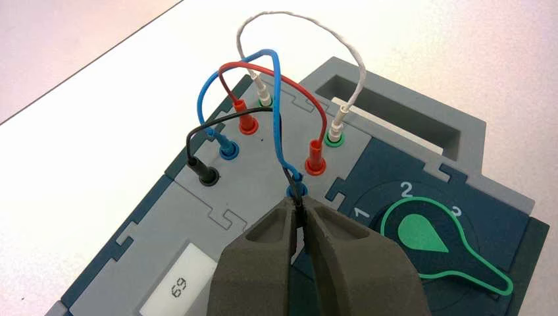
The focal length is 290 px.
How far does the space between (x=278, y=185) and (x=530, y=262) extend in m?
0.15

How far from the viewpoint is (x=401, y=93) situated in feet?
0.66

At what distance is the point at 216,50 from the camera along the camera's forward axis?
0.35 metres

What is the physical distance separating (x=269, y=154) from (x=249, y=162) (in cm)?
1.5

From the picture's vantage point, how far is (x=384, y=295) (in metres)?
0.07

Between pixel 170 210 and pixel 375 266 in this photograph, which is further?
pixel 170 210

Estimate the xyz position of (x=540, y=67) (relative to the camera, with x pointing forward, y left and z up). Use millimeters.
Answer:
(295, -274, 96)

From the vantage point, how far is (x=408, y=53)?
12.61 inches

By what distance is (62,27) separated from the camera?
0.39 m

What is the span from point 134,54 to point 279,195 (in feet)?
1.01

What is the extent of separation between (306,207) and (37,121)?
387mm

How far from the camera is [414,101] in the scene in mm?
198

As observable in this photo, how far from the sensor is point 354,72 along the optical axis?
0.702 ft

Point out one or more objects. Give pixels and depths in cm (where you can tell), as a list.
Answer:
- green knob [421, 232]: 14.6 cm
- small white display window [177, 287]

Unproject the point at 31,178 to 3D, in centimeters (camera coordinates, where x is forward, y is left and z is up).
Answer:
(31.4, 27.4, -2.1)

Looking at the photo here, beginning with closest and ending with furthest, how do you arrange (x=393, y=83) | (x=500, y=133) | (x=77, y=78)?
(x=393, y=83)
(x=500, y=133)
(x=77, y=78)

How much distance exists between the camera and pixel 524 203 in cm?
16.4

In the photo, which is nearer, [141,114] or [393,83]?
[393,83]
